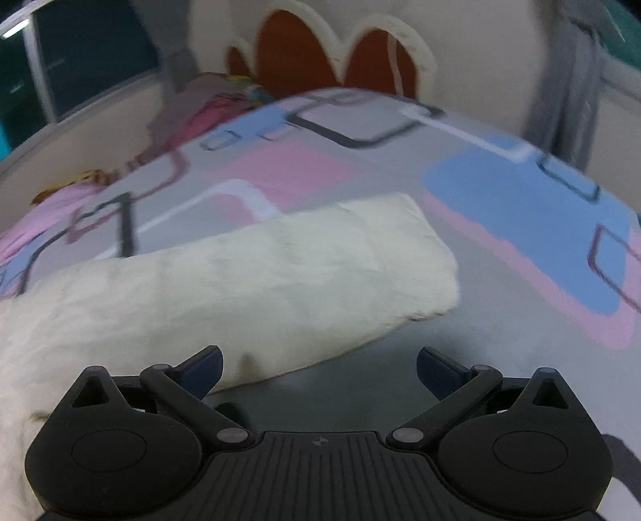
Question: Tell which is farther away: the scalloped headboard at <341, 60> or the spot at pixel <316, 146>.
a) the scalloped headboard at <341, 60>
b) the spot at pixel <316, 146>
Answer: a)

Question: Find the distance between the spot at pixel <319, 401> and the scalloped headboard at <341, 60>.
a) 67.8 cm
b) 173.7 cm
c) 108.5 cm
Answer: c)

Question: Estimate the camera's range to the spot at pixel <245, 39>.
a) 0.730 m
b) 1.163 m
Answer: b)

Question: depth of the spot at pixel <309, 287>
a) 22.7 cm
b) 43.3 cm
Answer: a)

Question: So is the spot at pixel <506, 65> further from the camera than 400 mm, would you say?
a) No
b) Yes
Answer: b)

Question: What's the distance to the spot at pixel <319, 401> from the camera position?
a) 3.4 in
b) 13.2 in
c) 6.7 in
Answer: c)

